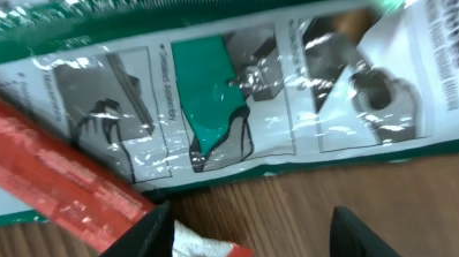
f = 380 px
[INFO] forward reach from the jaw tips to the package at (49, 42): 3 inches.
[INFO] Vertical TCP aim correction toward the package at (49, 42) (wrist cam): Up.
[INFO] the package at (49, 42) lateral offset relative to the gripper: 3 inches left.
